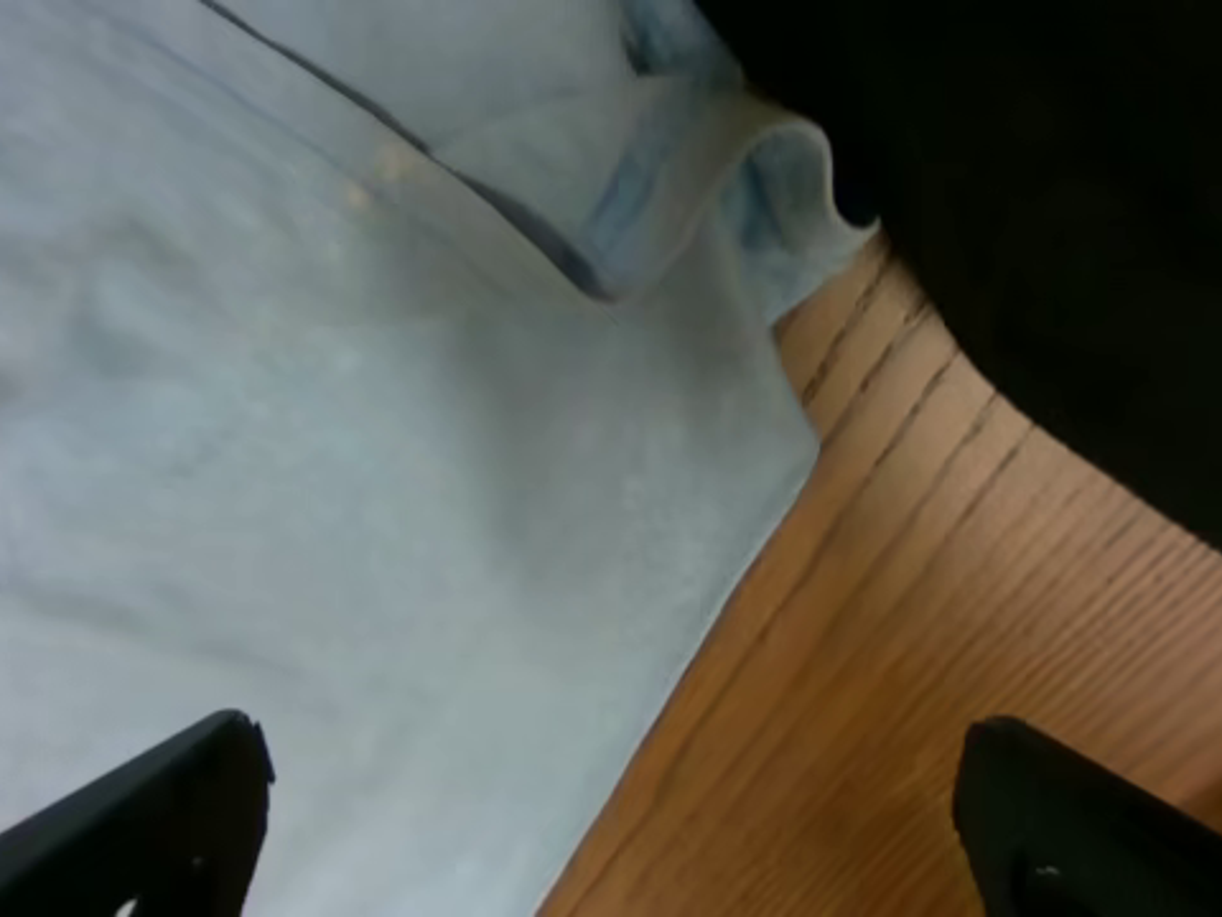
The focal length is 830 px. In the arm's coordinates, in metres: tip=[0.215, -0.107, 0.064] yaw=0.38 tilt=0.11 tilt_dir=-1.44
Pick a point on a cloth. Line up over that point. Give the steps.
Cloth: at (276, 459)
Going straight down, the gripper lands at: (623, 450)
Offset right in the image ~ -0.067 m
Offset up in the image ~ -0.004 m
Image right, in the arm's axes = (cos(yaw), sin(yaw)) = (cos(0.38), sin(0.38)) = (0.929, 0.371)
Image up, in the arm's axes = (-sin(yaw), cos(yaw)) = (-0.371, 0.929)
Move = offset right * image right + offset up * image up = -0.067 * (0.929, 0.371) + (-0.004) * (-0.371, 0.929) = (-0.061, -0.029) m
Target = tip + move = (0.215, -0.107) + (-0.061, -0.029) = (0.154, -0.136) m
Length of the move = sqrt((-0.061)**2 + (-0.029)**2) = 0.068 m
Lined up to begin with (within 0.02 m)? 0.068 >= 0.02, so no
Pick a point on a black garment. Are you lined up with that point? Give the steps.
Black garment: at (1136, 164)
Going straight down, the gripper lands at: (623, 450)
Offset right in the image ~ 0.077 m
Offset up in the image ~ 0.052 m
Image right, in the arm's axes = (cos(yaw), sin(yaw)) = (cos(0.38), sin(0.38)) = (0.929, 0.371)
Image up, in the arm's axes = (-sin(yaw), cos(yaw)) = (-0.371, 0.929)
Move = offset right * image right + offset up * image up = 0.077 * (0.929, 0.371) + 0.052 * (-0.371, 0.929) = (0.052, 0.077) m
Target = tip + move = (0.215, -0.107) + (0.052, 0.077) = (0.267, -0.030) m
Length of the move = sqrt(0.052**2 + 0.077**2) = 0.093 m
Lined up (within 0.02 m)? 0.093 >= 0.02, so no
